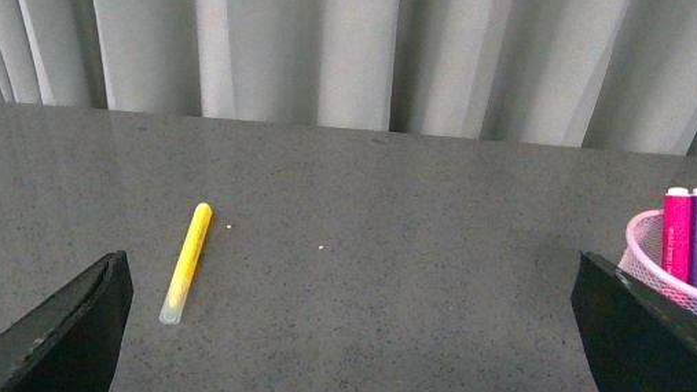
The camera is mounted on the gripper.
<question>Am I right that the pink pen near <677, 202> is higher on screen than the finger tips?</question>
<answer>yes</answer>
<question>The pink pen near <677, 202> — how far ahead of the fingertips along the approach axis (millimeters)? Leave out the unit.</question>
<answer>230</answer>
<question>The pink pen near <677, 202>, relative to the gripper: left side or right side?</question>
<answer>right</answer>
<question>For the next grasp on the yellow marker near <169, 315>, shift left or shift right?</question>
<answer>left</answer>
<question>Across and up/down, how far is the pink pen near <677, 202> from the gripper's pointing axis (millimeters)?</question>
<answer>right 252; down 143</answer>
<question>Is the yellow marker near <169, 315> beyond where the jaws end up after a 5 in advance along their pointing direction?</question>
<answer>yes</answer>
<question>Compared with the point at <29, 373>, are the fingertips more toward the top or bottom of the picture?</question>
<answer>top</answer>
